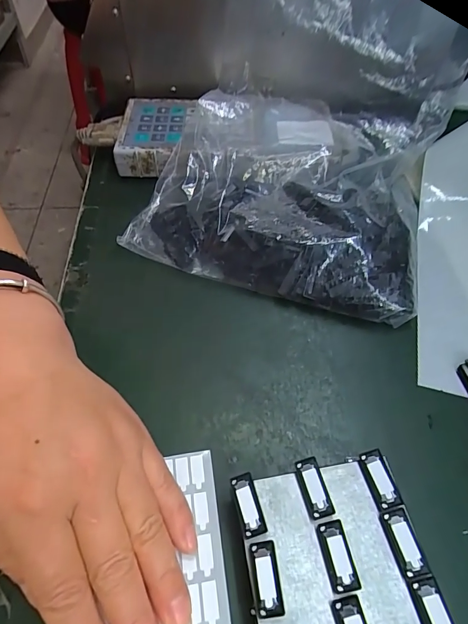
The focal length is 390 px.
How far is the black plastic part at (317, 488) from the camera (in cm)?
18.9
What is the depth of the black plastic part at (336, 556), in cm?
17.3
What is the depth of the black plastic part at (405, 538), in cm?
17.5
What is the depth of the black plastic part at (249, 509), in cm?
18.4
